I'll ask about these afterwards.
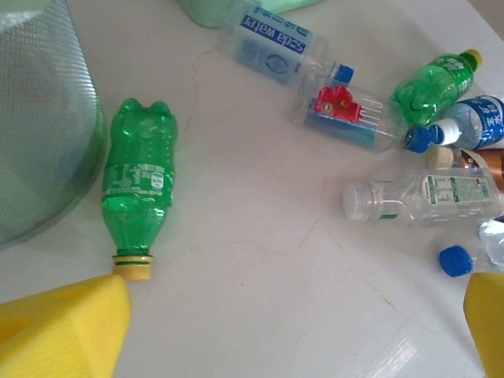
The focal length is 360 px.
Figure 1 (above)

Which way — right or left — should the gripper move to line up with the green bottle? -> left
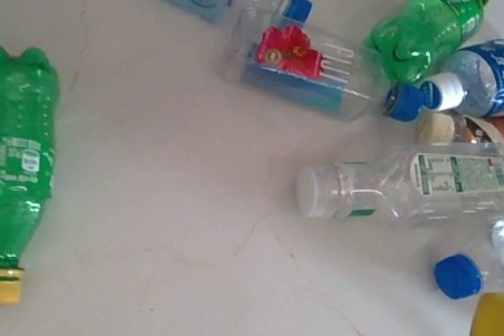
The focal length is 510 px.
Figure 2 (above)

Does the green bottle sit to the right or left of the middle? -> left
